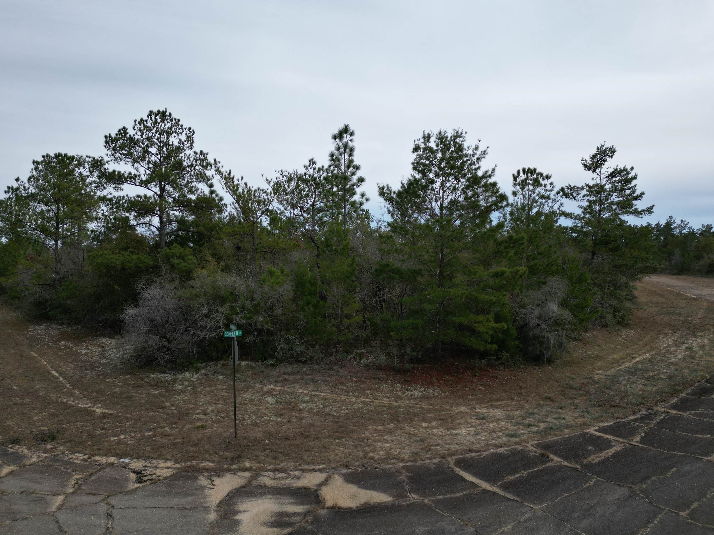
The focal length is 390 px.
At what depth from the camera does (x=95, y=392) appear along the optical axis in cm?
1179

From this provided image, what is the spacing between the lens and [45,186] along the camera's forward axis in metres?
24.8

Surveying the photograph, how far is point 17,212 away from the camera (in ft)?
83.4

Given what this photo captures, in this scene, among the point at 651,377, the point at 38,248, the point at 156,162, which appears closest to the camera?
the point at 651,377

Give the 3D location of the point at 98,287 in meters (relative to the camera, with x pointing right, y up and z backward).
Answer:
(-13.48, -1.06, -20.39)

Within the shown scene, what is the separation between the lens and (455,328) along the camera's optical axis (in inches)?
514

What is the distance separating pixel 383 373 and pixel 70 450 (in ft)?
29.1

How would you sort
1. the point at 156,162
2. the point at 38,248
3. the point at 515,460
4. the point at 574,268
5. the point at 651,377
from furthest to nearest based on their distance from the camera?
the point at 38,248
the point at 156,162
the point at 574,268
the point at 651,377
the point at 515,460

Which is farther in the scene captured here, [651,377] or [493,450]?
[651,377]

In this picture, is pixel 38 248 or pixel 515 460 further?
pixel 38 248

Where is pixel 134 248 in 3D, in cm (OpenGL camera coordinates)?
(-1102, 96, -1928)

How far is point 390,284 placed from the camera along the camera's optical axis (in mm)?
16356

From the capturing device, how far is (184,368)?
14381mm

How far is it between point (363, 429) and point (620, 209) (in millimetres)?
20855

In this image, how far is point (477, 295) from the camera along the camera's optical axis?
12.0m

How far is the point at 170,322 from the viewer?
47.0 feet

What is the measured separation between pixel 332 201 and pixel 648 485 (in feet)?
47.8

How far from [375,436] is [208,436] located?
3.46 m

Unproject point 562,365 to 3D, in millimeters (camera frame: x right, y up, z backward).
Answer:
(7740, -3679, -14686)

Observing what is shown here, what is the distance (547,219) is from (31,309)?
32067 mm

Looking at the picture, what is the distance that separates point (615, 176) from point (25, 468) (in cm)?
2670

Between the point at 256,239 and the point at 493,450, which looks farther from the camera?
the point at 256,239

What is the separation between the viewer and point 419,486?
20.1 feet
